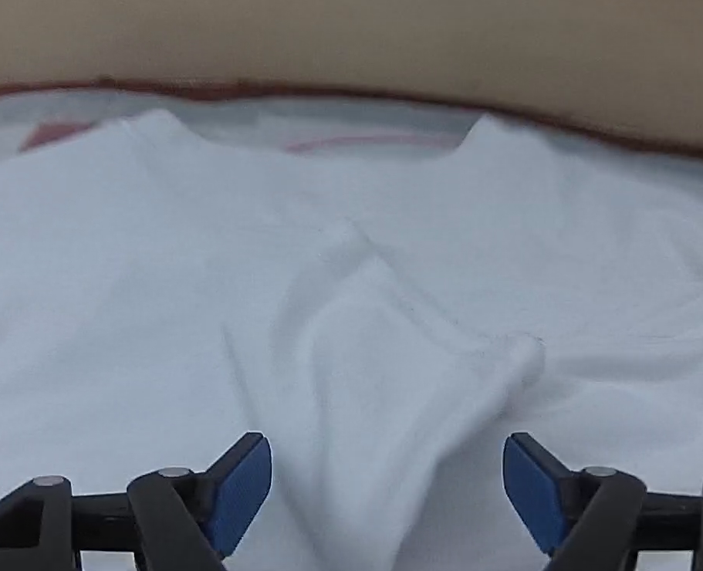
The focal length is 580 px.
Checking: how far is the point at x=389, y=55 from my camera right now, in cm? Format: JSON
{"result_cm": 33.6}
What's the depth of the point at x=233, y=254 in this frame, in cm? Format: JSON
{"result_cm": 25.0}
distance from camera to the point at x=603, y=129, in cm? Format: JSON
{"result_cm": 35.2}
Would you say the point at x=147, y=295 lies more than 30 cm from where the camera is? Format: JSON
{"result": false}
